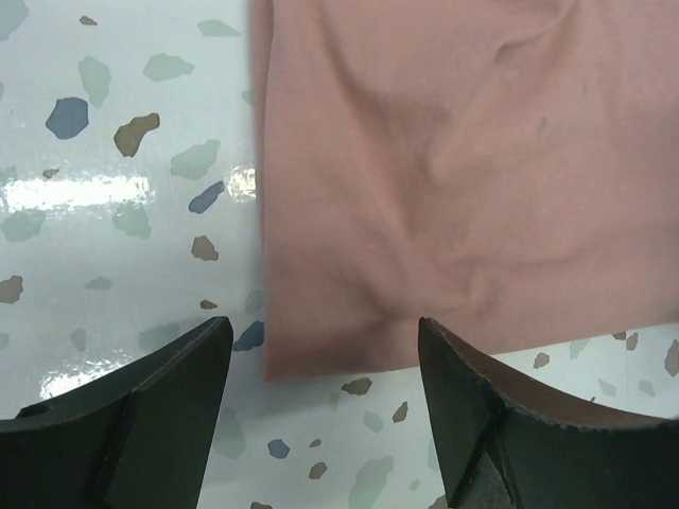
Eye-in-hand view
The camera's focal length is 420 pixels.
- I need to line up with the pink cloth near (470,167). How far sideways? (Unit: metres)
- Roughly 0.061 m to the right for the pink cloth.
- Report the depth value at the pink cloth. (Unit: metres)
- 0.174 m, roughly.
